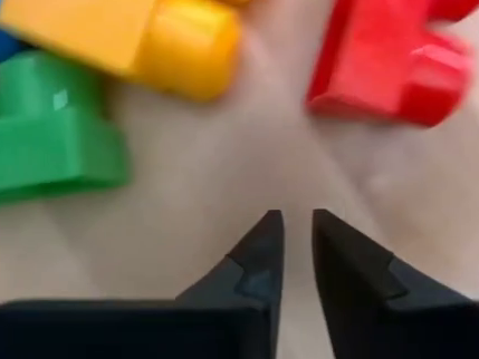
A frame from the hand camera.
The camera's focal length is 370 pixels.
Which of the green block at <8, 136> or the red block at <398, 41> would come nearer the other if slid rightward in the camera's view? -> the green block
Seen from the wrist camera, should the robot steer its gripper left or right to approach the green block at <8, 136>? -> left
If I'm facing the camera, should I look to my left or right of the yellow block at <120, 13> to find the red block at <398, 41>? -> left
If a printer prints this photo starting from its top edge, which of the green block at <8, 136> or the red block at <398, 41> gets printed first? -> the red block
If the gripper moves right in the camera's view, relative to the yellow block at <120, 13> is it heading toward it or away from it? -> away from it
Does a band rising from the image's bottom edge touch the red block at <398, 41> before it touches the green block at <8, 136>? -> no
